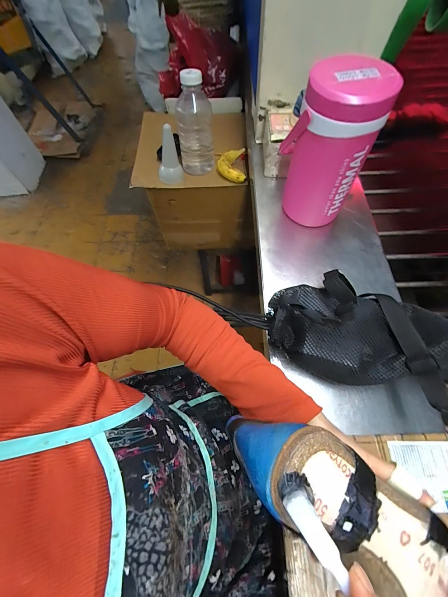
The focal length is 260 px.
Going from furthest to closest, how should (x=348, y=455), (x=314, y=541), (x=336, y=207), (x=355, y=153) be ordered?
(x=336, y=207) > (x=355, y=153) > (x=348, y=455) > (x=314, y=541)

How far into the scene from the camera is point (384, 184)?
66.4 centimetres

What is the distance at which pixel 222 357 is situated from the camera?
11.87 inches

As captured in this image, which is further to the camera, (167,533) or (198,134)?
(198,134)

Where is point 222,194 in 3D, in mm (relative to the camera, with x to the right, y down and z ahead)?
(-3, -296, 747)

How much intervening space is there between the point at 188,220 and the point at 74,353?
2.396 ft

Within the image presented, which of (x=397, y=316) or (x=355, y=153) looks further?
(x=355, y=153)

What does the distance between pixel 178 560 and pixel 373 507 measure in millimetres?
143

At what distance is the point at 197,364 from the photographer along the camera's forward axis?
317 mm

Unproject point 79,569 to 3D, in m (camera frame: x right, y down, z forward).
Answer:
(-0.074, 0.139, 0.134)

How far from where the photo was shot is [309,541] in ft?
0.48

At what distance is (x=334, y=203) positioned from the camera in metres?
0.48

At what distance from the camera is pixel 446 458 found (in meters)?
0.34

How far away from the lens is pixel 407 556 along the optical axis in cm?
19.3

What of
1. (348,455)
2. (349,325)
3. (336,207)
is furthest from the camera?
(336,207)

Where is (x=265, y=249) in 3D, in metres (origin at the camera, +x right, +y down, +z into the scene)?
(0.081, -0.095, 0.509)

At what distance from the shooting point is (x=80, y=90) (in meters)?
2.13

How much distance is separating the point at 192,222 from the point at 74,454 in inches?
30.47

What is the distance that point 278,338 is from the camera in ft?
1.16

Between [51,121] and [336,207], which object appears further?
[51,121]

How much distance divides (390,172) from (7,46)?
2040 mm

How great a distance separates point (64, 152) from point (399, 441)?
2401 mm

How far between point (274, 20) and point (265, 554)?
867mm
